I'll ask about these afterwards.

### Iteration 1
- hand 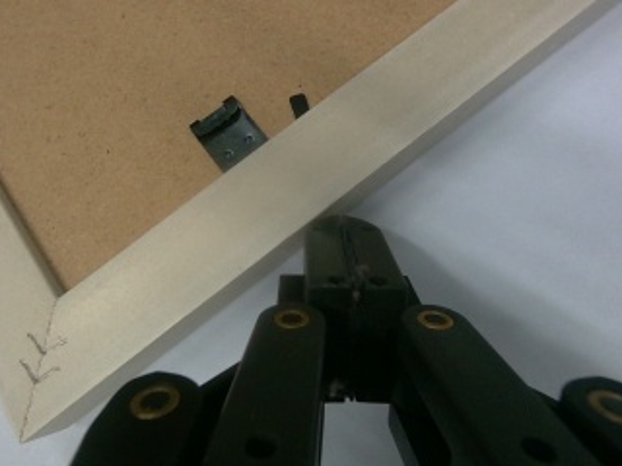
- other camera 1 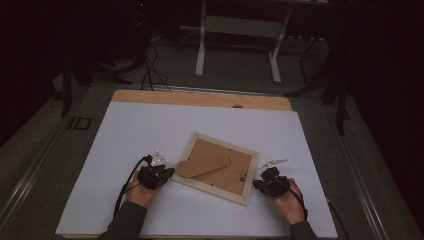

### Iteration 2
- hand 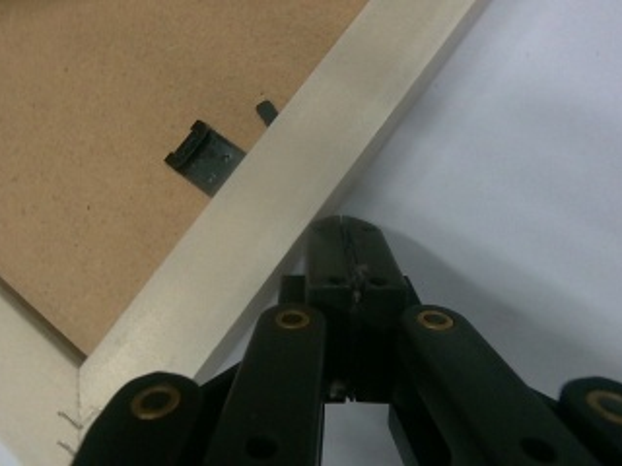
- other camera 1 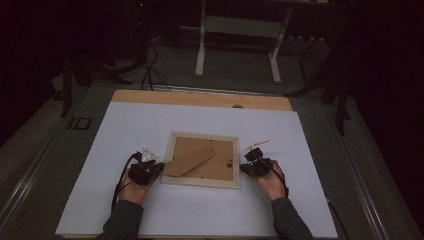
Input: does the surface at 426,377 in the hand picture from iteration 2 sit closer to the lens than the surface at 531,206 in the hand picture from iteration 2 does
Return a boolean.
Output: True
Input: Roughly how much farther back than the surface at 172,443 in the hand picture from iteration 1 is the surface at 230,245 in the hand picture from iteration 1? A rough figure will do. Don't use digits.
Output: Seven centimetres
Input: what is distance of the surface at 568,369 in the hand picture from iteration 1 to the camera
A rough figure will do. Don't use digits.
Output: Thirteen centimetres
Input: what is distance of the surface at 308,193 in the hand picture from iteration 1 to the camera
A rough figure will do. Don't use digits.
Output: Twelve centimetres
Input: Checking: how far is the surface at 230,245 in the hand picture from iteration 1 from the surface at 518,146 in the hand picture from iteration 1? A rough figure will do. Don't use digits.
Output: Ten centimetres
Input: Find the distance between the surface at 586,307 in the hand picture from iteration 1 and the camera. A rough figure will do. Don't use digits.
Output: Thirteen centimetres
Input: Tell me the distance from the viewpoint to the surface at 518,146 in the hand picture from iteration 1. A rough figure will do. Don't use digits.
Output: Fifteen centimetres
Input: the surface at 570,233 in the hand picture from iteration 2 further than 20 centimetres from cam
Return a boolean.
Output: False
